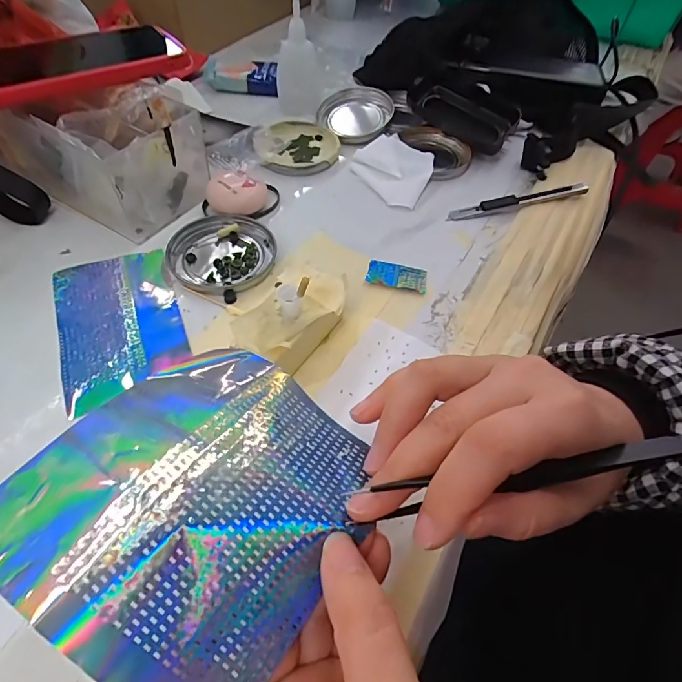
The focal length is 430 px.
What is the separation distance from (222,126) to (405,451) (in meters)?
0.40

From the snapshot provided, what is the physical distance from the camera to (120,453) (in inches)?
5.77

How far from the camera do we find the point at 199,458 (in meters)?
0.15

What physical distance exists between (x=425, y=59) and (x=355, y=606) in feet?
1.85

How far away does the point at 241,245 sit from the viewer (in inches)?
13.32

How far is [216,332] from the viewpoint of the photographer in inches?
11.36

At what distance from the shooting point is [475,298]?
0.32 m

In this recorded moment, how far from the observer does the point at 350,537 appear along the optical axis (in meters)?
0.16

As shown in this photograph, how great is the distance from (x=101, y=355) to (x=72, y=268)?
8.6 centimetres

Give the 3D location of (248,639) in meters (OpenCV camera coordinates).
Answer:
(-0.031, 0.099, 0.142)

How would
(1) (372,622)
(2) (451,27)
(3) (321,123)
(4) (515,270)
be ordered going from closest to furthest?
(1) (372,622) → (4) (515,270) → (3) (321,123) → (2) (451,27)

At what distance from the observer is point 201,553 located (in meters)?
0.14

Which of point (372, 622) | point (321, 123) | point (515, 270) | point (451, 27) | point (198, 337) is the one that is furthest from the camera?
point (451, 27)

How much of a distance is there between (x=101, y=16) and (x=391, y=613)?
66.1 centimetres

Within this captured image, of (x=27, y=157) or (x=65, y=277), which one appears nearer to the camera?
(x=65, y=277)

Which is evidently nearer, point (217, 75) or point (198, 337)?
point (198, 337)

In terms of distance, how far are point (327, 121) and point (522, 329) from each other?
0.30m

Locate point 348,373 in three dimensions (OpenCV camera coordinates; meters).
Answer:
(0.005, 0.021, 0.272)

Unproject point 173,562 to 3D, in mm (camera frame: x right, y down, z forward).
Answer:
(-54, 71, 137)

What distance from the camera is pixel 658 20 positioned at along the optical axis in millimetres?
585

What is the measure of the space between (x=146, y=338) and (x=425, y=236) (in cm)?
23.1

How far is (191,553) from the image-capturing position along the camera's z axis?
0.459 feet
